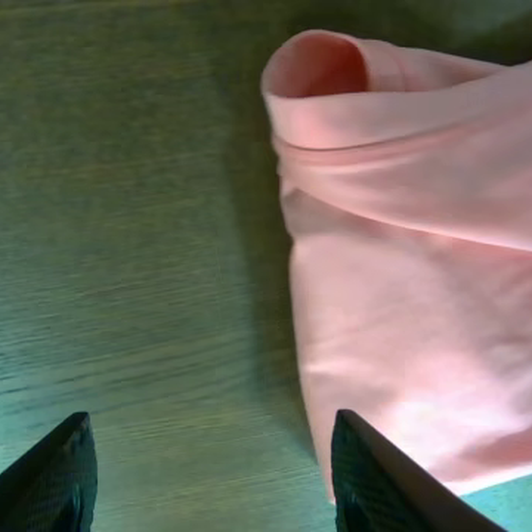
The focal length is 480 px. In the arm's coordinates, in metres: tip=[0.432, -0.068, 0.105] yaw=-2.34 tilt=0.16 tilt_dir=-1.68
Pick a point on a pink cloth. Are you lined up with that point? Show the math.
Pink cloth: pixel (486, 178)
Where the gripper would land: (182, 251)
Gap right in the picture ≈ 0.118 m
Gap up in the picture ≈ 0.033 m
Picture right, in the arm's axes = (cos(yaw), sin(yaw)) = (cos(-2.34), sin(-2.34)) = (-0.696, -0.718)
Picture up, in the arm's axes = (-sin(yaw), cos(yaw)) = (0.718, -0.696)
Move = gap right × picture right + gap up × picture up = 0.118 × (-0.696, -0.718) + 0.033 × (0.718, -0.696) = (-0.058, -0.108) m
New position = tip + move = (0.432, -0.068) + (-0.058, -0.108) = (0.374, -0.176) m
Length of the move = √((-0.058)² + (-0.108)²) = 0.123 m
Lined up (within 0.02 m)? 0.123 ≥ 0.02, so no
